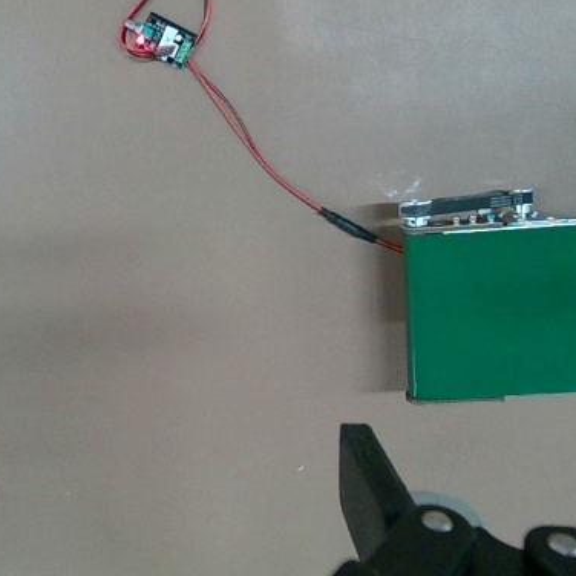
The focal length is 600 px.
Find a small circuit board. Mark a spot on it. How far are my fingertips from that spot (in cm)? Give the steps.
Where the fingertips would meet: pixel (168, 439), depth ≈ 16.4 cm
Small circuit board: pixel (172, 43), depth ≈ 54.8 cm
Ahead = object depth - fingertip depth = 54.8 - 16.4 = 38.4 cm
Right of the fingertips ≈ -2.0 cm
Down from the fingertips ≈ -22.1 cm
Distance = √(ahead² + right² + down²) = √(38.4² + (-2.0)² + (-22.1)²) = 44.4 cm
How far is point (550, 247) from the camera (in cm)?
49.1
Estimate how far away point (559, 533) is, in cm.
9.9
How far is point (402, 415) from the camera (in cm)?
59.6
